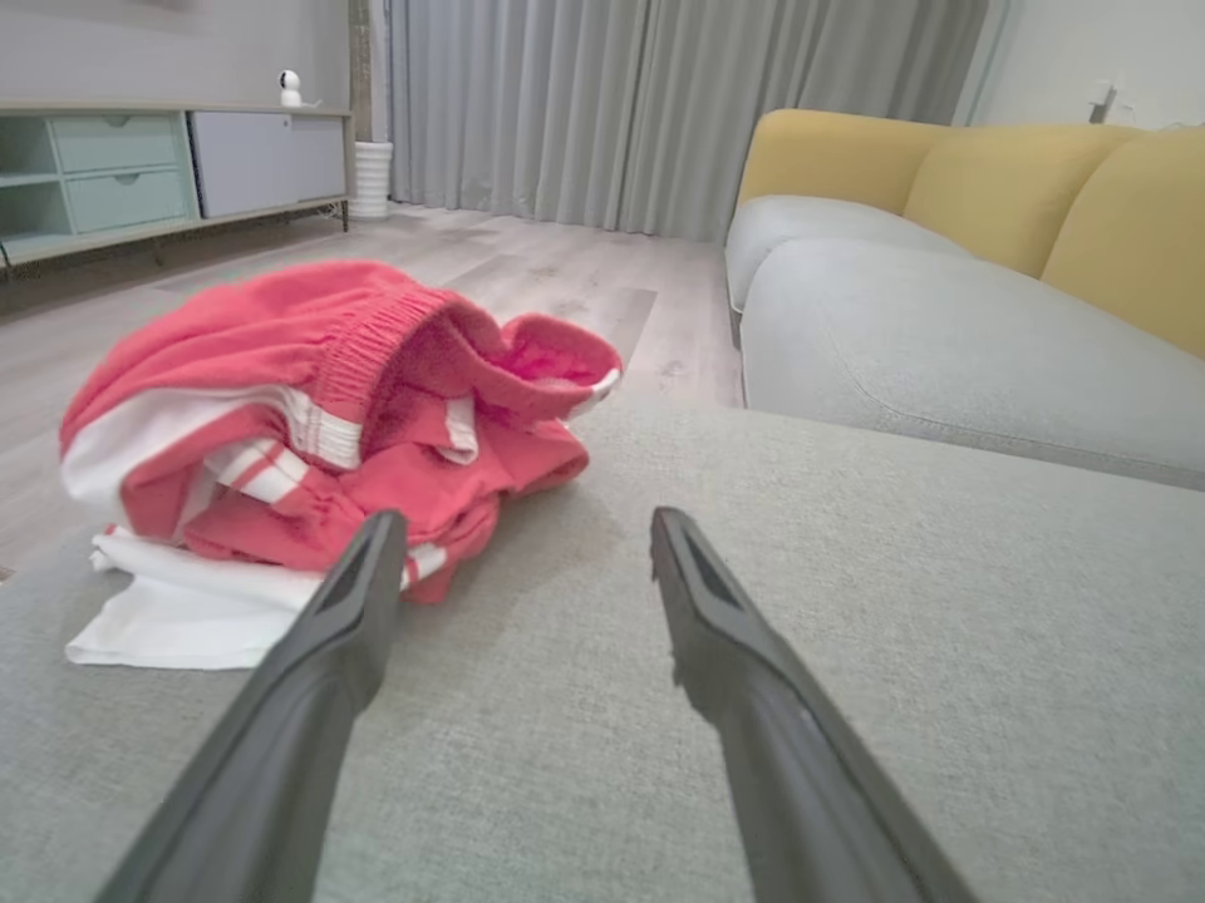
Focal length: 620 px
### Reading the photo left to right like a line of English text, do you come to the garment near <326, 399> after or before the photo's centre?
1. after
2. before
2

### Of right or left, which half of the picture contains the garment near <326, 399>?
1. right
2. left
2

